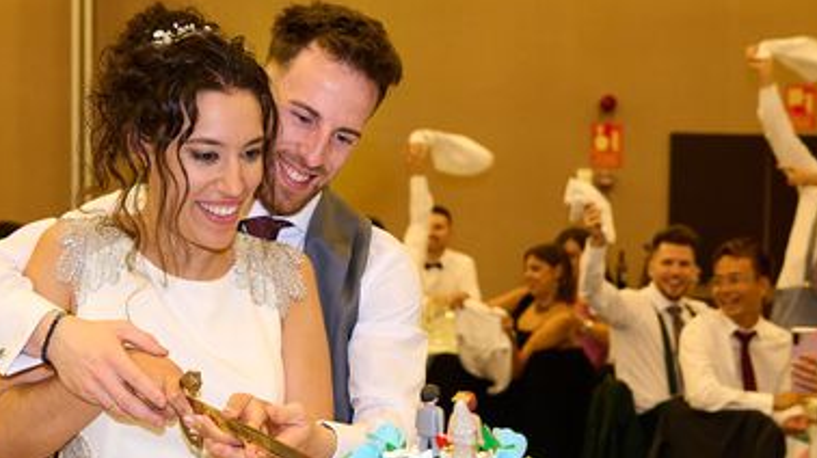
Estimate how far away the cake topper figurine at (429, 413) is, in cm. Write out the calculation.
Opposite edges: (430, 384), (430, 448)
True size: about 6.9 cm
Size in the image = 448 - 384 = 64 px
Focal length: about 1810 px
Depth = focal length * true size / size in the image = 1810 * 6.9 / 64 = 195.1 cm
